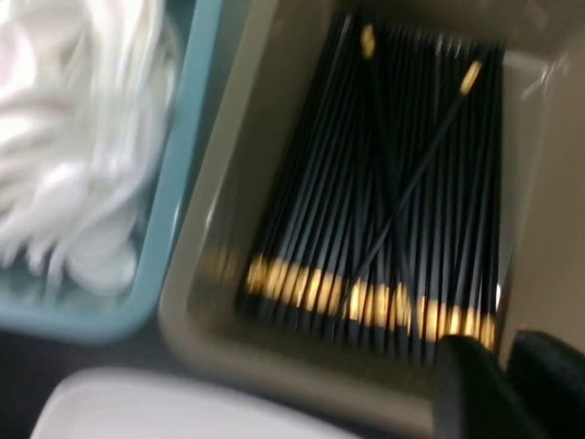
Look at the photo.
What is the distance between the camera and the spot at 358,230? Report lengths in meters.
0.344m.
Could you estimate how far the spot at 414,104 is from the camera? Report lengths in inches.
14.5in.
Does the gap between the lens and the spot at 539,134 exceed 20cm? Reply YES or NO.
YES.
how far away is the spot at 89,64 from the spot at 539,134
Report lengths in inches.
11.1in.
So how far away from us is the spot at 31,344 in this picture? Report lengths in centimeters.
35.9cm.
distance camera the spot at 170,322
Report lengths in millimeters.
271mm.
